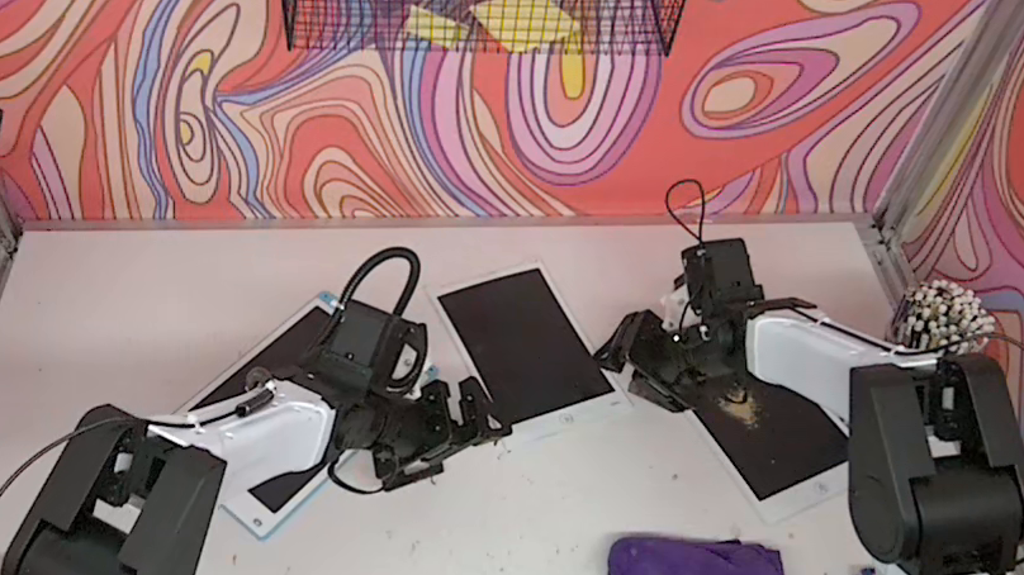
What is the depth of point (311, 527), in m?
0.970
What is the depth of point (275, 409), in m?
0.666
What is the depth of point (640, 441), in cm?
102.3
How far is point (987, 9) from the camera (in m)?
1.028
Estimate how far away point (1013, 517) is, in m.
0.578
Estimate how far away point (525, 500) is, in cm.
97.5
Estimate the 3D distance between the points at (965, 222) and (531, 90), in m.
0.549
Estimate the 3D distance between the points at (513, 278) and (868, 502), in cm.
61.3
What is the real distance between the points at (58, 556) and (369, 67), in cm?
73.2
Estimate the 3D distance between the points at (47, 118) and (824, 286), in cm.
100.1
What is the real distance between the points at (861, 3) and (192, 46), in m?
0.757
